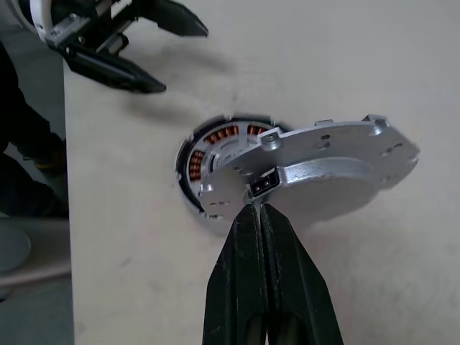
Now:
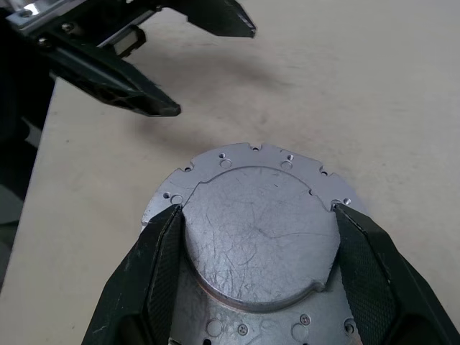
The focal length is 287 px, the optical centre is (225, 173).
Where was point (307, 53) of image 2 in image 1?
[248, 42]
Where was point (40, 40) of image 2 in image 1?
[67, 49]
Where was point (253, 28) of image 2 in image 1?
[206, 30]
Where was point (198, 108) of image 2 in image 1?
[172, 89]
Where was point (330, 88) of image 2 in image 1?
[266, 66]
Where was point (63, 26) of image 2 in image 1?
[79, 39]
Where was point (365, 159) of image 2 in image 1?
[291, 110]
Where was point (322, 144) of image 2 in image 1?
[263, 105]
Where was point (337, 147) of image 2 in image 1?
[273, 105]
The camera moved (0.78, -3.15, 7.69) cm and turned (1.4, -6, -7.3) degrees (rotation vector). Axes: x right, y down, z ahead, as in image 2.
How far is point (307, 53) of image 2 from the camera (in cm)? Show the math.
In image 1: (248, 42)
Lens distortion: small
Corrected for the turn = (248, 42) rotated by (-1.4, 6, 7.3) degrees = (294, 54)
Disparity in x = 294 - 307 = -13 px
Pixels from centre = 294 - 225 = 69 px
Depth = (focal length × move right - pixels from centre × move ahead) / disparity = (287 × 0.78 - 69 × 7.69) / (-13) = (223.86 - 530.61) / (-13) = -306.75 / (-13) = 23.6 cm
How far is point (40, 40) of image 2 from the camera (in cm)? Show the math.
In image 1: (67, 49)
Lens distortion: small
Corrected for the turn = (67, 49) rotated by (-1.4, 6, 7.3) degrees = (121, 47)
Disparity in x = 121 - 40 = 81 px
Pixels from centre = 121 - 225 = -104 px
Depth = (focal length × move right - pixels from centre × move ahead) / disparity = (287 × 0.78 - (-104) × 7.69) / 81 = (223.86 - (-799.76)) / 81 = 1023.62 / 81 = 12.6 cm
